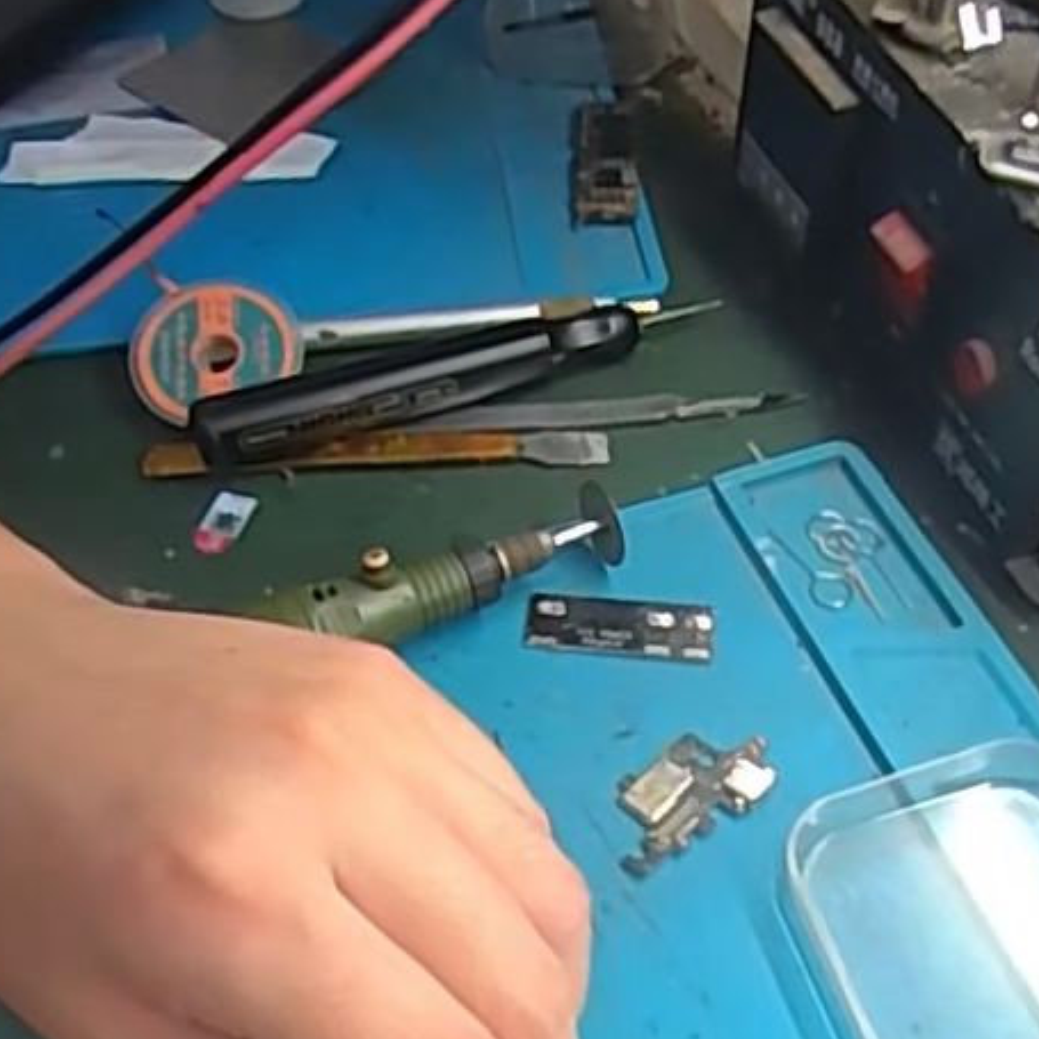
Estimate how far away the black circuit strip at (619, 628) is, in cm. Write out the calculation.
Edge pixels: (524, 619), (715, 635)
Actual span ≈ 4.5 cm
Apparent span = √((715 - 524)² + (635 - 619)²) = 192 px
Focal length ≈ 1330 px
Distance = focal length × actual span / apparent span = 1330 × 4.5 / 192 = 31.2 cm
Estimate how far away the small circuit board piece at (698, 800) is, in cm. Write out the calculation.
Edge pixels: (623, 864), (775, 771)
Actual span ≈ 3.8 cm
Apparent span = √((775 - 623)² + (864 - 771)²) = 178 px
Distance = focal length × actual span / apparent span = 1330 × 3.8 / 178 = 28.4 cm
